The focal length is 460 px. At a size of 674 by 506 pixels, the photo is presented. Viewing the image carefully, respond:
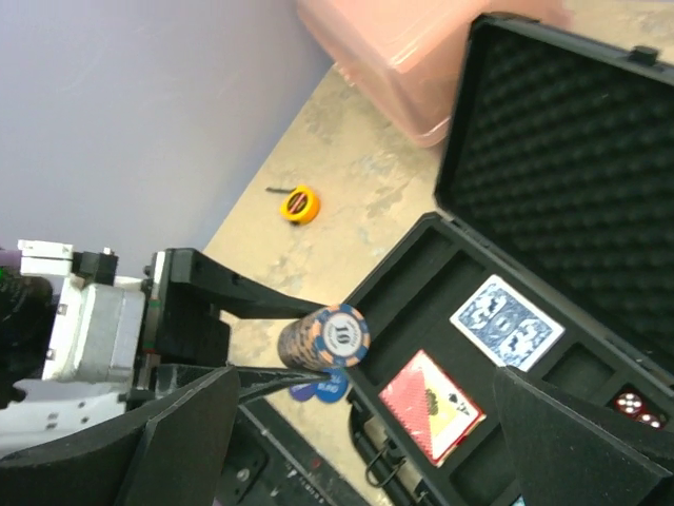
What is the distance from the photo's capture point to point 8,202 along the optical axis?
0.64 m

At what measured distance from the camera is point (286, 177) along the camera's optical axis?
2.584 feet

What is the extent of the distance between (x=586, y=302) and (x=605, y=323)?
2.6 cm

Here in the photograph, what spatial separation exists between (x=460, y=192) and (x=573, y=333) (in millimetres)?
200

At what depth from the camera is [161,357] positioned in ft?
0.89

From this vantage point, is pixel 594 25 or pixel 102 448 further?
pixel 594 25

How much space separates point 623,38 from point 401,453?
22.34 inches

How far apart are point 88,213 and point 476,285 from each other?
575 millimetres

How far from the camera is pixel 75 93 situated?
0.64 meters

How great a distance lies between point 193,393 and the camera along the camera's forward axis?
0.11m

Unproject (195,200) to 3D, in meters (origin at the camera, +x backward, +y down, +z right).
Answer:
(-0.809, -0.089, -0.242)

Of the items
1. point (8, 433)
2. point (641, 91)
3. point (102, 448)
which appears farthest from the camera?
point (8, 433)

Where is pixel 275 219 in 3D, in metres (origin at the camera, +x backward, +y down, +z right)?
(-0.759, -0.054, -0.099)

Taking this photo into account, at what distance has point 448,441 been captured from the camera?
0.41 metres

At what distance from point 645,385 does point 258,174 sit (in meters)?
0.67

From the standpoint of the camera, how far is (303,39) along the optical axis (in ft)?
2.70

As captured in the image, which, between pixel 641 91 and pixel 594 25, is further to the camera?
pixel 594 25

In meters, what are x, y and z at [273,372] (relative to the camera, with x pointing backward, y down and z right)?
(-0.302, 0.078, -0.041)

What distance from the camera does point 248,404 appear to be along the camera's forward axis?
0.63m

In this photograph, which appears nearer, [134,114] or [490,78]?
[490,78]

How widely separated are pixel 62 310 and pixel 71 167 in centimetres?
54.0

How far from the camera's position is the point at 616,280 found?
1.252ft

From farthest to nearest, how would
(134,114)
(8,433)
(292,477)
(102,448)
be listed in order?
(134,114), (292,477), (8,433), (102,448)
